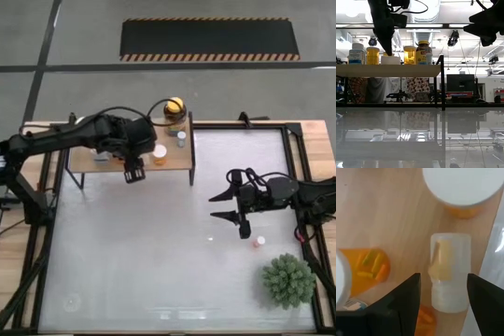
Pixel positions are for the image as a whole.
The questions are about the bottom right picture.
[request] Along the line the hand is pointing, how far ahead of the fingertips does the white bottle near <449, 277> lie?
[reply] 0.7 in
